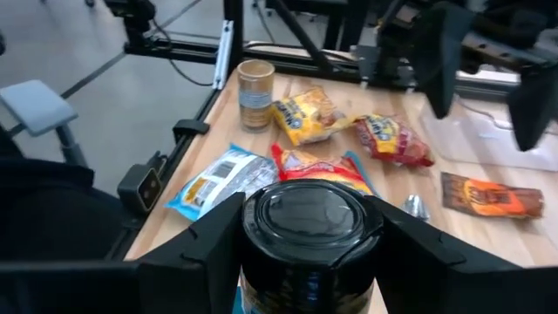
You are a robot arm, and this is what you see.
Can you tell how far the spot at pixel 24,58 is from the camera? A rough figure will do. Reply in plain English.
I'd estimate 2.3 m.

Check whether the distance from the camera to the spot at pixel 112,171 is below 0.7 m. Answer yes or no.
no

What's the depth to the spot at pixel 91,140? A rough figure will do. Reply in plain English.
Around 1.7 m.

Tell me the distance between the spot at pixel 104,78 and the spot at pixel 112,171. A rough figure will do. Reply in plain English.
Around 1.1 m.

Along the optical axis, what's the offset from the spot at pixel 316,223 to the spot at pixel 104,78? A rough figure will do. Reply in plain English.
It's 2.1 m deeper.

